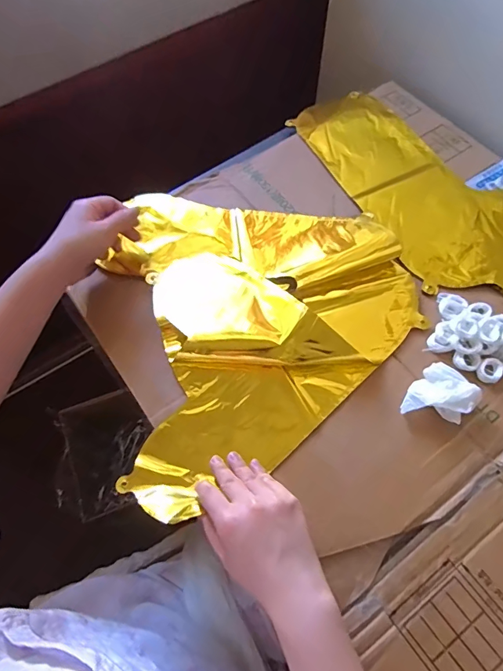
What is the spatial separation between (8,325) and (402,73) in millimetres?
753

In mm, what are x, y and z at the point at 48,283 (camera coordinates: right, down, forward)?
(-204, -51, 412)

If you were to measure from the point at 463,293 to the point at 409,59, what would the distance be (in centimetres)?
48.8

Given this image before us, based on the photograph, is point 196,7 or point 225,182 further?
point 196,7

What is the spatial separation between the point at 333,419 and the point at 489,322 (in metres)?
0.20

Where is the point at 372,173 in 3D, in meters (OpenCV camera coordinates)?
(0.161, -0.215, 0.562)

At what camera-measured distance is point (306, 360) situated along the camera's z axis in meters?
0.44

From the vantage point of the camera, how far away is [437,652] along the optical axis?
34.5cm

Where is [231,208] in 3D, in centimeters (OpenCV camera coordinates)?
(-2.6, -16.4, 54.1)

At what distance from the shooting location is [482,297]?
48.2 cm

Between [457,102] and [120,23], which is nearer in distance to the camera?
[457,102]

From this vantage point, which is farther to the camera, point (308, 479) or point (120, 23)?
point (120, 23)

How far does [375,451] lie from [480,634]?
166 mm

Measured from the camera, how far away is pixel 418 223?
52.5 centimetres

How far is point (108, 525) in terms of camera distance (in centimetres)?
98.2

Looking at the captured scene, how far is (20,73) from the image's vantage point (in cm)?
77.9

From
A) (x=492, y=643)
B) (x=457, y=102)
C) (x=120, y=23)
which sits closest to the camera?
(x=492, y=643)

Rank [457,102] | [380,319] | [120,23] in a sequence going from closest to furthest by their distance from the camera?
[380,319] < [457,102] < [120,23]

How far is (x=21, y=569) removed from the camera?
0.74m

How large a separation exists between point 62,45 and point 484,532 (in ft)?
3.26

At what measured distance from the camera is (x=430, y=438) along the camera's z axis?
41.1 cm

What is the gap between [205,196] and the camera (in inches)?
21.68

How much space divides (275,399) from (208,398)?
0.07 meters
